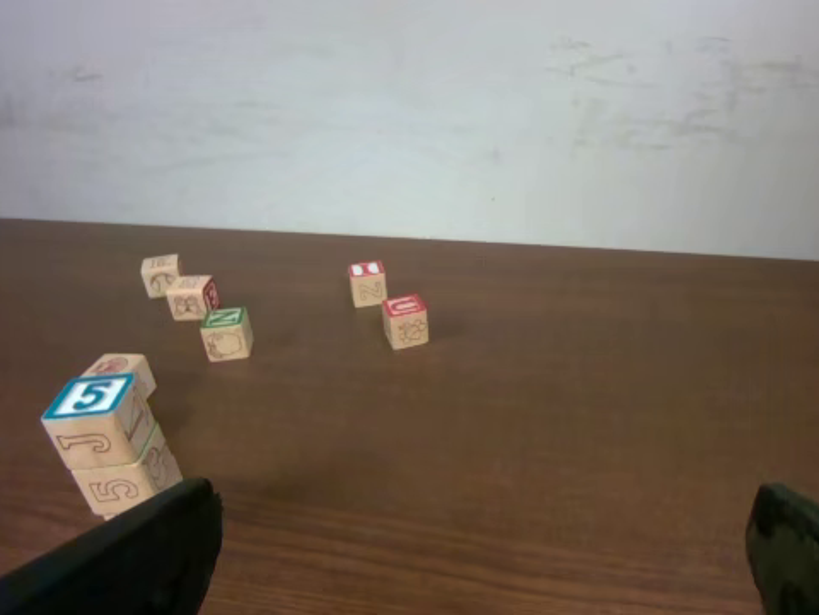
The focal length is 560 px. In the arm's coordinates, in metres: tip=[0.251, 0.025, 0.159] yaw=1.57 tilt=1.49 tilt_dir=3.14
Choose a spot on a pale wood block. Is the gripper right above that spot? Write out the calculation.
Pale wood block: at (98, 419)
Where the gripper would land: below the image
Offset right in the image ≈ -0.169 m
Offset up in the image ≈ 0.119 m
Image right, in the arm's axes = (cos(yaw), sin(yaw)) = (cos(1.57), sin(1.57)) = (0.001, 1.000)
Image up, in the arm's axes = (-sin(yaw), cos(yaw)) = (-1.000, 0.001)
Move = offset right · image right + offset up · image up = -0.169 · (0.001, 1.000) + 0.119 · (-1.000, 0.001) = (-0.119, -0.169) m
New position = tip + move = (0.251, 0.025) + (-0.119, -0.169) = (0.132, -0.144) m
Distance to move = √((-0.119)² + (-0.169)²) = 0.207 m
Lined up (within 0.02 m)? 0.207 ≥ 0.02, so no
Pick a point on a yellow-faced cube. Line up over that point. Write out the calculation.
Yellow-faced cube: at (226, 325)
Where the gripper would land: below the image
Offset right in the image ≈ -0.199 m
Offset up in the image ≈ 0.296 m
Image right, in the arm's axes = (cos(yaw), sin(yaw)) = (cos(1.57), sin(1.57)) = (0.001, 1.000)
Image up, in the arm's axes = (-sin(yaw), cos(yaw)) = (-1.000, 0.001)
Move = offset right · image right + offset up · image up = -0.199 · (0.001, 1.000) + 0.296 · (-1.000, 0.001) = (-0.296, -0.199) m
New position = tip + move = (0.251, 0.025) + (-0.296, -0.199) = (-0.045, -0.174) m
Distance to move = √((-0.296)² + (-0.199)²) = 0.357 m
Lined up before the move (within 0.02 m)? 0.357 ≥ 0.02, so no
